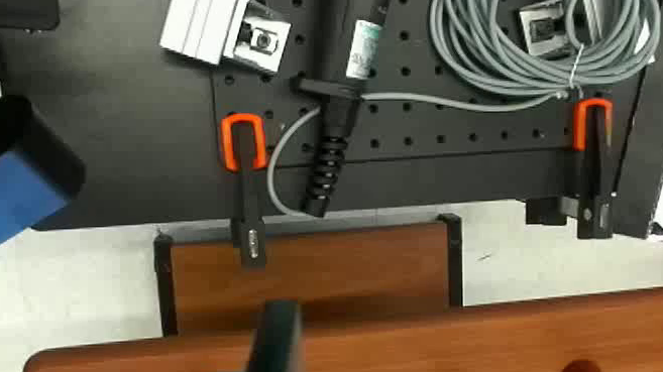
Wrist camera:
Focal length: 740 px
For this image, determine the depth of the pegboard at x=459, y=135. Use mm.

553 millimeters

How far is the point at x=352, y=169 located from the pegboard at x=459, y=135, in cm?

8.4 centimeters

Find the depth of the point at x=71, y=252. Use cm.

127.3 centimeters

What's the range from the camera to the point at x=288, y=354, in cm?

13.1 centimeters

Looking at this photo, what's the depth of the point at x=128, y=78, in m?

0.521 meters

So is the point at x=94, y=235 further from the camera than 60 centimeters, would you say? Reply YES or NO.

YES

